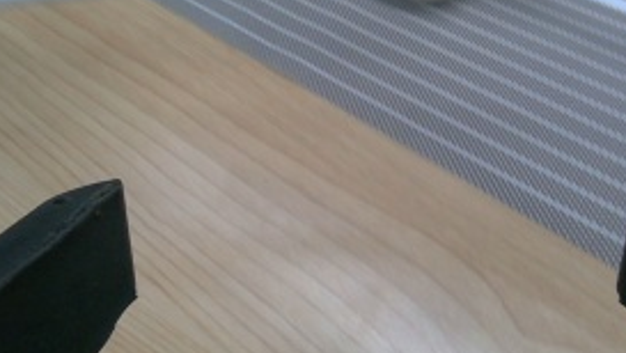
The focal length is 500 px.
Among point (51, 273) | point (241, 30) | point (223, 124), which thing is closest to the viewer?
point (51, 273)

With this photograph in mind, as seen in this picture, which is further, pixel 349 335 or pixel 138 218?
pixel 138 218

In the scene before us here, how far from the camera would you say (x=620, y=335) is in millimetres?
173

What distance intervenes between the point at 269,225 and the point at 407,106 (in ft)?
0.286

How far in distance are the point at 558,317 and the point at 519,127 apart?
0.088 m

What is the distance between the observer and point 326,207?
20.6cm

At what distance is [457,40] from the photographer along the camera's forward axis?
0.843 ft

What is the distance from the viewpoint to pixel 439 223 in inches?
7.87

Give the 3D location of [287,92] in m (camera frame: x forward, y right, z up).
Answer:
(0.241, -0.012, 0.041)

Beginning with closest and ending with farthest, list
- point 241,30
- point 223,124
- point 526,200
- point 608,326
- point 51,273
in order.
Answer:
point 51,273, point 608,326, point 526,200, point 223,124, point 241,30

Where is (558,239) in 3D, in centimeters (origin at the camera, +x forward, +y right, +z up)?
(19.4, 9.7, -2.5)

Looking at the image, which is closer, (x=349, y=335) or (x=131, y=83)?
(x=349, y=335)

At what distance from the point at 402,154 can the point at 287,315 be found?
85mm

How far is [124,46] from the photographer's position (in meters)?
0.263

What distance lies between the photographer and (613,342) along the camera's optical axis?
17.2 cm

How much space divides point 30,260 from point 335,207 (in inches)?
5.92

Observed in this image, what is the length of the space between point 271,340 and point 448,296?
6.6 cm

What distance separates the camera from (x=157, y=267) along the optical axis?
19.4 cm

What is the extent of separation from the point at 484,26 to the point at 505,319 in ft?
0.521

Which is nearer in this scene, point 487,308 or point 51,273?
point 51,273

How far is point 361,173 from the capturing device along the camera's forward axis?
0.214m

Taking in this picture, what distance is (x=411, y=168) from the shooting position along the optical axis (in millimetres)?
215

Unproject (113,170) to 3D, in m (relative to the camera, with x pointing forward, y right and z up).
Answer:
(0.220, -0.087, 0.003)
